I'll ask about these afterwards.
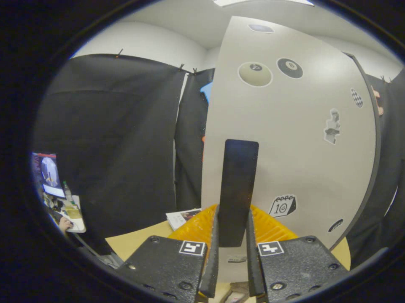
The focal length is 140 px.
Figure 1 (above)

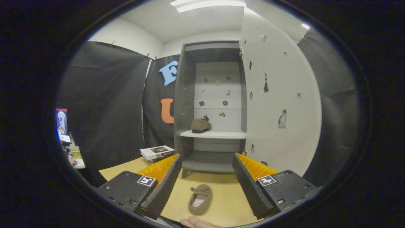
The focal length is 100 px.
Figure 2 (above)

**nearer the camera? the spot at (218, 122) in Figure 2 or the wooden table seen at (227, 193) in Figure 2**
wooden table seen at (227, 193) in Figure 2

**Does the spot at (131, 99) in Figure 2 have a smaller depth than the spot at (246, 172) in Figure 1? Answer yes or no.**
no

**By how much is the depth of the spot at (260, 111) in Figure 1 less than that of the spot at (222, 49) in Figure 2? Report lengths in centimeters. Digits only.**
36.2

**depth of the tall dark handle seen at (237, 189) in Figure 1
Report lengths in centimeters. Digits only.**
11.3

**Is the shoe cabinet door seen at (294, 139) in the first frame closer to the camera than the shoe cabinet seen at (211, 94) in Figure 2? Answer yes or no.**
yes

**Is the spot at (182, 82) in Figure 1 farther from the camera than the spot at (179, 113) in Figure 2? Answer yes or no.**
yes

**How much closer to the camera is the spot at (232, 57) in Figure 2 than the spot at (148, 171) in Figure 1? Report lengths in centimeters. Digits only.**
50.2

